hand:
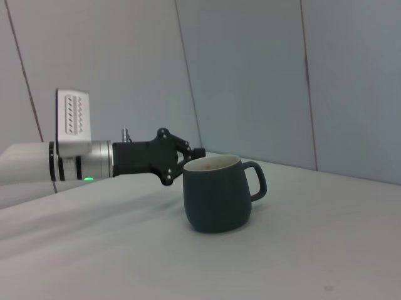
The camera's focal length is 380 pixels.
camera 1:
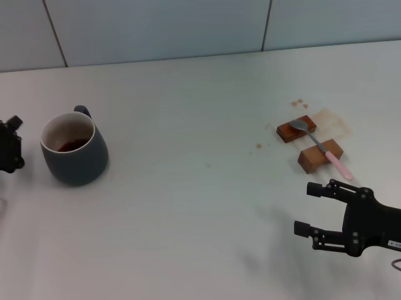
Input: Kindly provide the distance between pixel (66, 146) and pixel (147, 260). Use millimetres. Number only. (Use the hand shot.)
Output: 178
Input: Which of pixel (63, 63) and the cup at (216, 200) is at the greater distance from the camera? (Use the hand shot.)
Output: pixel (63, 63)
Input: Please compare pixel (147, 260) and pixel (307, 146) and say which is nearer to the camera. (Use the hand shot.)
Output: pixel (147, 260)
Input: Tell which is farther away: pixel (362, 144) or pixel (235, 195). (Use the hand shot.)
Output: pixel (362, 144)
